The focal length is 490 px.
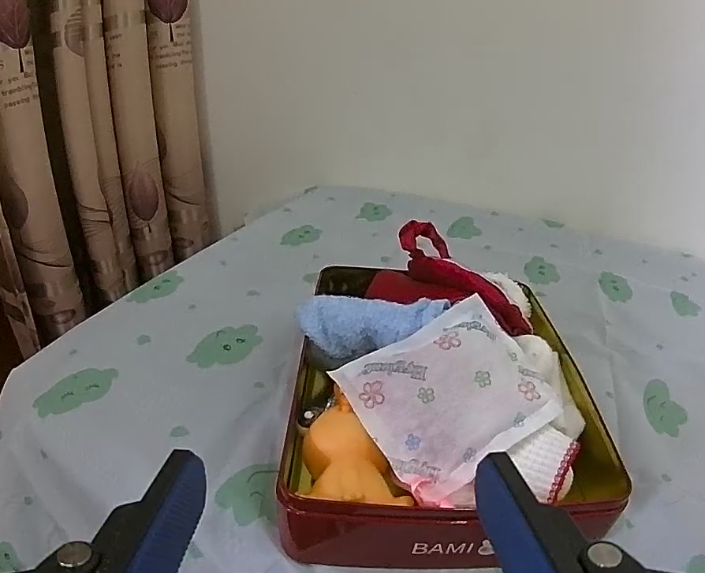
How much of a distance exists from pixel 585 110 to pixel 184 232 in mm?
724

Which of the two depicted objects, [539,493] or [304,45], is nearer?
[539,493]

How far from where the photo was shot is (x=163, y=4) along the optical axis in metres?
0.677

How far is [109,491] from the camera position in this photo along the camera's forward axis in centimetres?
25.6

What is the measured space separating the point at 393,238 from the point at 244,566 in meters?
0.449

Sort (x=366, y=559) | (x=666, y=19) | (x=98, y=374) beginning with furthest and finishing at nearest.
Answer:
(x=666, y=19) → (x=98, y=374) → (x=366, y=559)

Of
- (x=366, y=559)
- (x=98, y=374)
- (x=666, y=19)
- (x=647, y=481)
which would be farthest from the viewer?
(x=666, y=19)

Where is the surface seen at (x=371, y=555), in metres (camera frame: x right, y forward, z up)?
(0.010, 0.209, -0.129)

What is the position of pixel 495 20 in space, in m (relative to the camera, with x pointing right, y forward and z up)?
(0.200, 0.584, 0.375)

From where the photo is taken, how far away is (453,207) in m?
0.703

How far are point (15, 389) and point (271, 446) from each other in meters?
0.232

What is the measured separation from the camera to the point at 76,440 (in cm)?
28.0

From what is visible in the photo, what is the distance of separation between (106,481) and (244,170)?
70.0 centimetres

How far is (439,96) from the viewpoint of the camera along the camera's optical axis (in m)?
0.670

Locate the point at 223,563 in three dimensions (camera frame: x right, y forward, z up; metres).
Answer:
(-0.069, 0.224, -0.148)

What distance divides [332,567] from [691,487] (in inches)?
10.07

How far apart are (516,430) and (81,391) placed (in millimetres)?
303

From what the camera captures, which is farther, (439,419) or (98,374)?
(98,374)

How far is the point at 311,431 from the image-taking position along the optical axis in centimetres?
23.7

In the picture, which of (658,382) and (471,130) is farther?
(471,130)

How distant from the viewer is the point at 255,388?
33.3cm

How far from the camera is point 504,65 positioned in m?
0.611

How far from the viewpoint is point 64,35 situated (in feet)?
1.785
